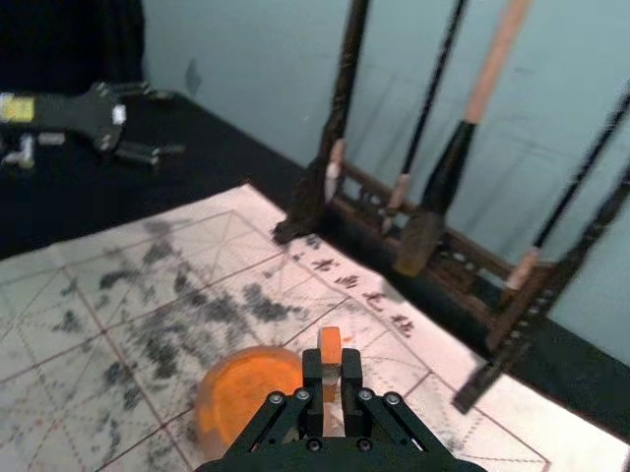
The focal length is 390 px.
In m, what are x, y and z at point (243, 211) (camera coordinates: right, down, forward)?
(-0.088, -0.031, 0.492)

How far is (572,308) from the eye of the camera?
0.388 metres

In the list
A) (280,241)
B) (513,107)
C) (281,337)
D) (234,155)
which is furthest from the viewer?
(234,155)

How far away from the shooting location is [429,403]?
0.303 m

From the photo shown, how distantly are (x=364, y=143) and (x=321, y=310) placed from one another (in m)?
0.256

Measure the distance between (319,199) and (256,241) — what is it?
8.7 cm

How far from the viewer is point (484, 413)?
1.004 feet

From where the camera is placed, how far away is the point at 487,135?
40.2 cm

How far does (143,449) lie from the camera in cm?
25.2

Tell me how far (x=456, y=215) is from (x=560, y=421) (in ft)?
0.751

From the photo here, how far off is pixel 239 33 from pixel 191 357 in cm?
54.0

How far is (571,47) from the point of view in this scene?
33.1cm

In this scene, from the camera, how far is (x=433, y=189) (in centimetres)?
30.0

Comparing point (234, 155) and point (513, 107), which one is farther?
point (234, 155)

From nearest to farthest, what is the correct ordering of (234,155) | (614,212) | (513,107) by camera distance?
1. (614,212)
2. (513,107)
3. (234,155)

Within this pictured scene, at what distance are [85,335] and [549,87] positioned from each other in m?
0.459

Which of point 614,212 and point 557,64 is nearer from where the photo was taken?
point 614,212

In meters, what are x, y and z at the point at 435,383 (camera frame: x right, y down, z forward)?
(0.103, 0.124, 0.324)

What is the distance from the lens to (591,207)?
35.3 cm

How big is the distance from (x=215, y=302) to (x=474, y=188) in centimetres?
30.2

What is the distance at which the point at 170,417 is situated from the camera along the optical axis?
0.272m

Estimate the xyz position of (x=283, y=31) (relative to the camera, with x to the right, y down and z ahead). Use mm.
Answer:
(-44, -301, 568)

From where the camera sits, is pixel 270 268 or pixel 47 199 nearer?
pixel 270 268
